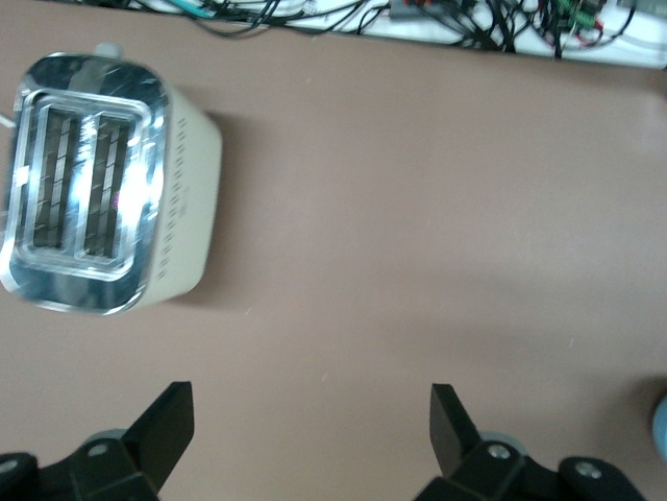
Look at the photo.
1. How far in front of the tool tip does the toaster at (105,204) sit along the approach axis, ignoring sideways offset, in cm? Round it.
25 centimetres
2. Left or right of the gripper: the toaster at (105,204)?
left
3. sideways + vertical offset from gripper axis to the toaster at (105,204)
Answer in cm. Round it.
left by 22 centimetres, then up by 9 centimetres
